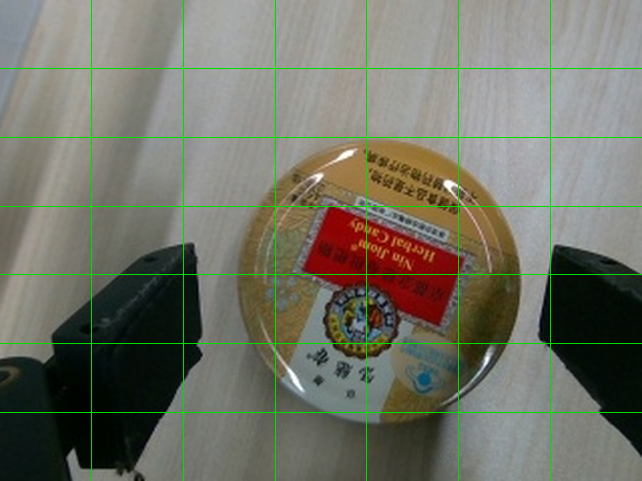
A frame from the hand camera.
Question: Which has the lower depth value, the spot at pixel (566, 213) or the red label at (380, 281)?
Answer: red label at (380, 281)

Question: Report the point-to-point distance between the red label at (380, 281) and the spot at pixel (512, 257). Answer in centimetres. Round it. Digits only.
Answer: 3

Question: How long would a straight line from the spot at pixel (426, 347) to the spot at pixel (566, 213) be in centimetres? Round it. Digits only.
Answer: 7

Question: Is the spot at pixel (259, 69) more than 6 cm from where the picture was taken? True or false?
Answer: true

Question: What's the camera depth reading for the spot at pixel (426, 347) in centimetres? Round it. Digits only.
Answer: 11

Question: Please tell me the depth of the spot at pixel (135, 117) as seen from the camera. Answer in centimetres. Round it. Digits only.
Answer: 14

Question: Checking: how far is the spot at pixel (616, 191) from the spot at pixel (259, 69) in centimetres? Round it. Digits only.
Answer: 12

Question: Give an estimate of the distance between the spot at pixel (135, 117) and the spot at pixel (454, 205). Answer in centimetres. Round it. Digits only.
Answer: 10

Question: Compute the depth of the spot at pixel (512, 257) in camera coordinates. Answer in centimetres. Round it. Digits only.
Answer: 11

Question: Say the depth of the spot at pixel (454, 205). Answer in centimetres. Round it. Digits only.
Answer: 11

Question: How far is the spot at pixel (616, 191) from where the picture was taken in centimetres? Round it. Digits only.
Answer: 13

